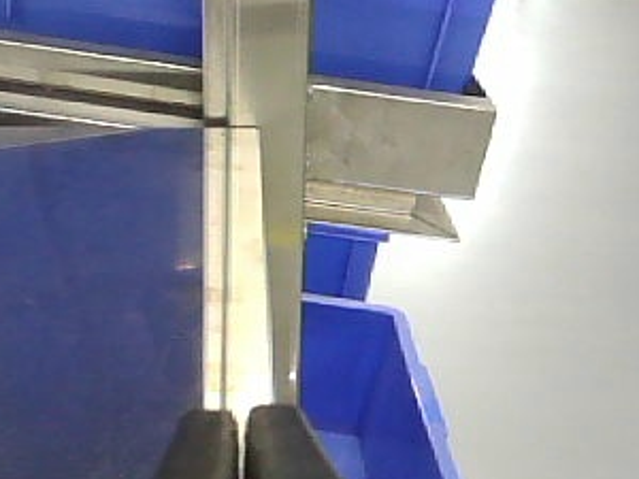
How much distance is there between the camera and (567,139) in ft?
9.28

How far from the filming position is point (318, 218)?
76.8 cm

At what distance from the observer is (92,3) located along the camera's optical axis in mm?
699

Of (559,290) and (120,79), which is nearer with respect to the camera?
(120,79)

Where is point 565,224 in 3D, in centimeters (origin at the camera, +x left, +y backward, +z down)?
(-53.7, -236.9, -3.3)

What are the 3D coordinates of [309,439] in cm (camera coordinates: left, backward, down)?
(0.1, -10.9, 2.1)

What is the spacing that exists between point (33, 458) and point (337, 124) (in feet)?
1.33

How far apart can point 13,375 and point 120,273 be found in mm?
90

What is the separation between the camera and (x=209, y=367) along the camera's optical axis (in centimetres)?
40.9

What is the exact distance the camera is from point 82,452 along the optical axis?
35.6 centimetres

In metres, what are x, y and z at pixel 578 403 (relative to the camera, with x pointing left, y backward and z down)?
(-0.420, -1.771, 0.268)

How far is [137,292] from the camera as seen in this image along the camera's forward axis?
45.7 centimetres

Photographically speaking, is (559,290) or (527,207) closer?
(559,290)

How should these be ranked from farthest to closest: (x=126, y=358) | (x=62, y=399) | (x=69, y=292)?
(x=69, y=292), (x=126, y=358), (x=62, y=399)

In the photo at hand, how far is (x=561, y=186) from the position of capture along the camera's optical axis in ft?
8.38

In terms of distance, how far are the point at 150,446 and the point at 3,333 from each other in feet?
0.31

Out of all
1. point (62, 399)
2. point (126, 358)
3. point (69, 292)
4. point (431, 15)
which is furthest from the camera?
point (431, 15)

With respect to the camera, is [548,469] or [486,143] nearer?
[486,143]

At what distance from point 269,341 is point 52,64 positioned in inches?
12.44

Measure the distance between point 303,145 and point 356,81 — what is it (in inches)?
3.75

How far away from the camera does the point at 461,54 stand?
29.15 inches

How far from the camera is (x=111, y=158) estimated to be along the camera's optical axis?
1.932ft

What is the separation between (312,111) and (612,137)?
2.28 meters
